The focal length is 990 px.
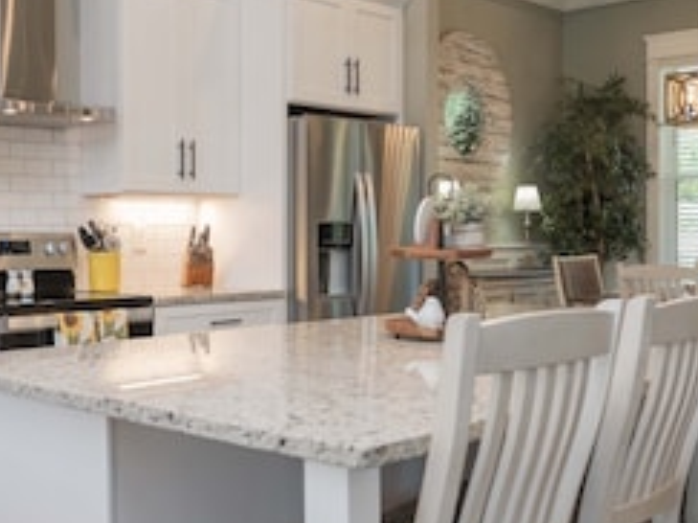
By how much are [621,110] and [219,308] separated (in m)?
4.24

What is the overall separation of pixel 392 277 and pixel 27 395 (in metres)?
3.46

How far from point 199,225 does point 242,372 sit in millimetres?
3234

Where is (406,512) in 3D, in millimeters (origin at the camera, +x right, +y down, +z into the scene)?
(114, 517, 2070)

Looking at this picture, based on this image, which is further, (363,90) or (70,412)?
(363,90)

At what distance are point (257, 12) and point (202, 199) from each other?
3.18ft

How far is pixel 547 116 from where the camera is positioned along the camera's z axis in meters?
7.93

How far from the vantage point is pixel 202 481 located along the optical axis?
1.84 meters

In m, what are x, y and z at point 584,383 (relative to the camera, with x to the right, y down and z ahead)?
(0.36, 0.19, 1.55)

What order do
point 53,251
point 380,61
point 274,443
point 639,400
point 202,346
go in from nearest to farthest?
point 274,443, point 639,400, point 202,346, point 53,251, point 380,61

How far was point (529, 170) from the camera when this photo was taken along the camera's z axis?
7.80m

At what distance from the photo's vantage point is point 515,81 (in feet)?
25.0

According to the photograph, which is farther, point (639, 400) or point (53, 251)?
point (53, 251)

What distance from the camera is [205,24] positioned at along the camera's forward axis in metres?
4.75

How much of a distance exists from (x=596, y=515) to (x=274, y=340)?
40.1 inches

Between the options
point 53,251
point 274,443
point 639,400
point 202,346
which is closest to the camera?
point 274,443

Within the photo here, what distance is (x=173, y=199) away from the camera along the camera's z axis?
497 cm

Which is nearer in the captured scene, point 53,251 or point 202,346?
point 202,346

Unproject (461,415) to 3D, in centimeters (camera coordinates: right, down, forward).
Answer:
(14, 20, 133)

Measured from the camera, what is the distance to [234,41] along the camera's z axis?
4.88 metres

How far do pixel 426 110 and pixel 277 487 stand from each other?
371cm

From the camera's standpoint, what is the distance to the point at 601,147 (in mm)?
7360

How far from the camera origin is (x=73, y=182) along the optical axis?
462 cm
